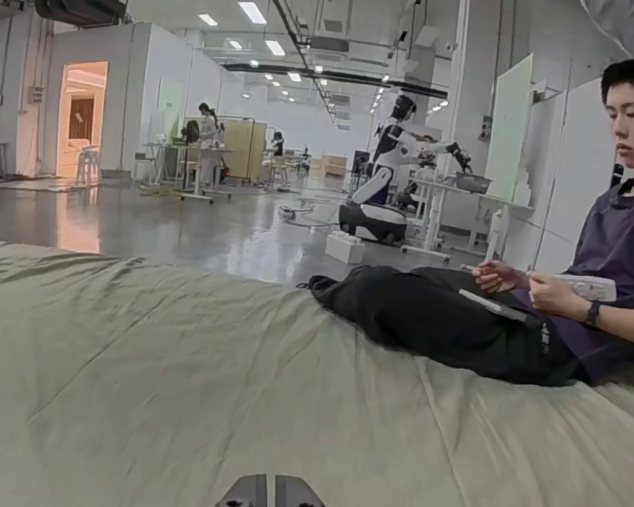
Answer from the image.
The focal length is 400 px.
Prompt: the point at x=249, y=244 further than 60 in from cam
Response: Yes

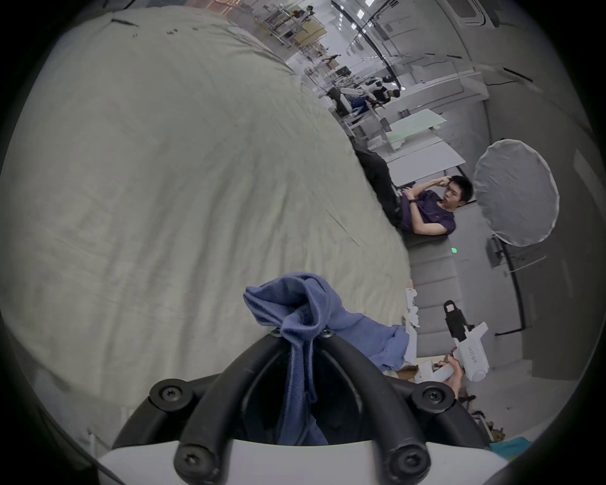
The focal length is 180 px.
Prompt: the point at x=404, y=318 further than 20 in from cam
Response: Yes

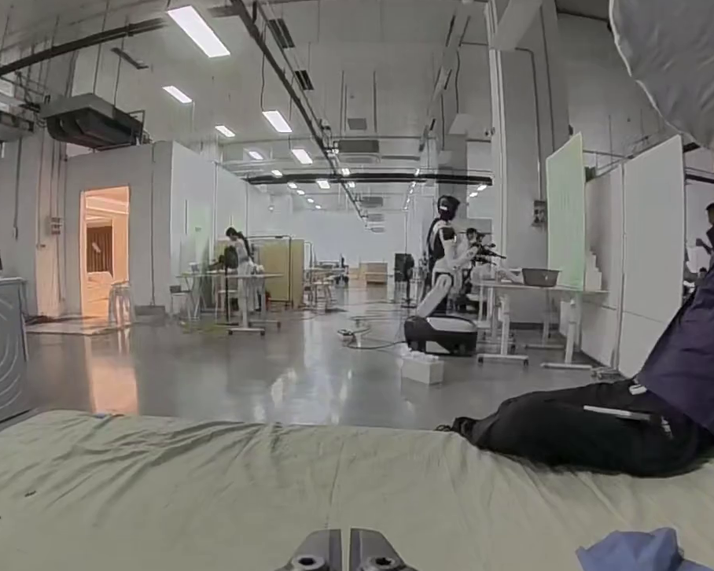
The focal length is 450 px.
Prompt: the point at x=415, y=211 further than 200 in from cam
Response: Yes

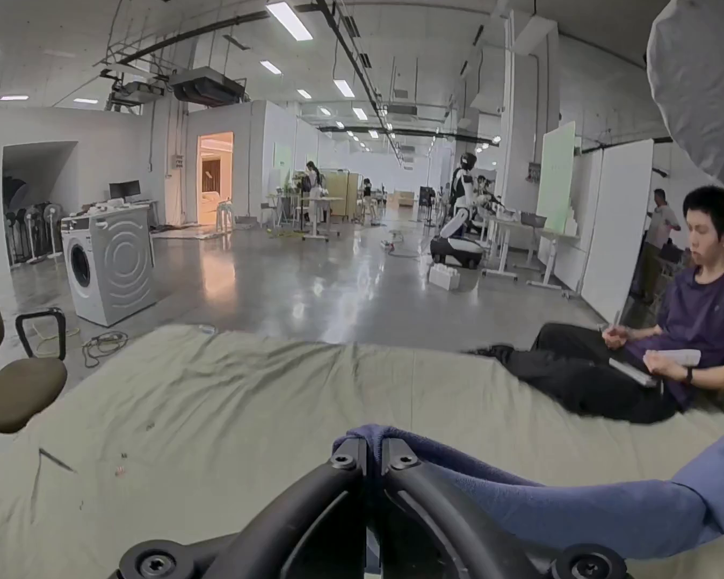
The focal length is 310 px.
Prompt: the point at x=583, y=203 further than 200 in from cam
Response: No

